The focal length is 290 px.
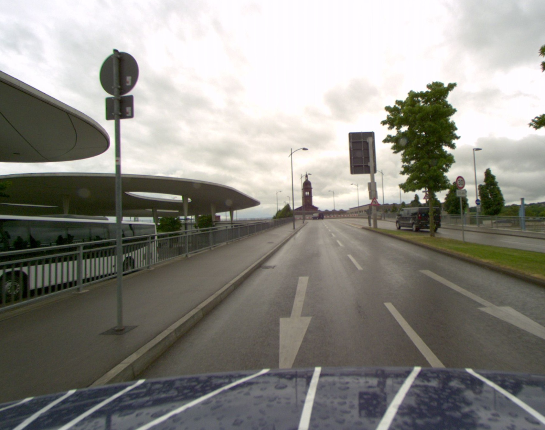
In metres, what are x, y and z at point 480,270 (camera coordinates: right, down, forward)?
(5.40, 1.42, 6.82)

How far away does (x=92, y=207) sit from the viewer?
47.0m

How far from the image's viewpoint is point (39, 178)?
27688mm

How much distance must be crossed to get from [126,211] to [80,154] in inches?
1618

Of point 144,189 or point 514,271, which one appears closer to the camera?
point 514,271

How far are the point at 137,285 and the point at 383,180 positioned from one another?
155ft

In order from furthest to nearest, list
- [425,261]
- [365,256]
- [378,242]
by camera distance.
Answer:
1. [378,242]
2. [365,256]
3. [425,261]

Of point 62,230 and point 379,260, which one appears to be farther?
point 62,230

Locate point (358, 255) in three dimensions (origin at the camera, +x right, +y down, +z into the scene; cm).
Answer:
(342, 157, 1100)

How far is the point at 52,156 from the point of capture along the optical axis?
61.4ft

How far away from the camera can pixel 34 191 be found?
31.2m

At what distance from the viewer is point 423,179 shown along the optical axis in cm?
1327

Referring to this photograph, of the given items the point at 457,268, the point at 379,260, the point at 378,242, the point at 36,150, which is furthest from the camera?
the point at 36,150

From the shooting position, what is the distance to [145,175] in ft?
95.4

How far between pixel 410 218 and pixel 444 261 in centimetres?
1519

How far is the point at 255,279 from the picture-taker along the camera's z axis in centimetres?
824

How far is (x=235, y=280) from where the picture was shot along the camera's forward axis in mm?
7678

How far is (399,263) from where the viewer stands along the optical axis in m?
8.74

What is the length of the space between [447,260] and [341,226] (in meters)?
23.6

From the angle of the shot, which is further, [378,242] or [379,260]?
[378,242]

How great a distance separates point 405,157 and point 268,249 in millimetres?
8305

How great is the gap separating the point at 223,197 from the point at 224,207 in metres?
13.7

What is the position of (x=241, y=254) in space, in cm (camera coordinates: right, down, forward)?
(-116, 167, 1259)
